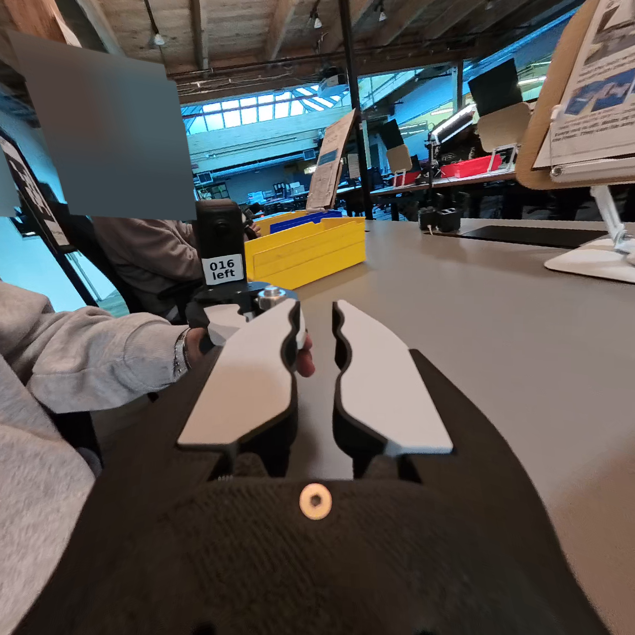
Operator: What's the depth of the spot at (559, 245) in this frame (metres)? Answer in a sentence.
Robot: Relative to the camera, the spot at (559, 245) sits at a depth of 0.49 m.
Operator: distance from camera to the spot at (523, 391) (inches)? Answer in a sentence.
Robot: The distance from the camera to the spot at (523, 391) is 9 in.
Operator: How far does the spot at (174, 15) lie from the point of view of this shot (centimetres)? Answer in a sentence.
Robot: The range from the camera to the spot at (174, 15) is 359 cm.
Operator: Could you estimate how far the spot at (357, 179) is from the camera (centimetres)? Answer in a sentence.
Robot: The spot at (357, 179) has a depth from the camera of 444 cm.
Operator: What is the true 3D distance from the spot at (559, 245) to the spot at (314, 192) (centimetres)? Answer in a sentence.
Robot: The real-world distance between the spot at (559, 245) and the spot at (314, 192) is approximately 122 cm.
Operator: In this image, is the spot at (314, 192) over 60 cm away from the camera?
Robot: Yep.
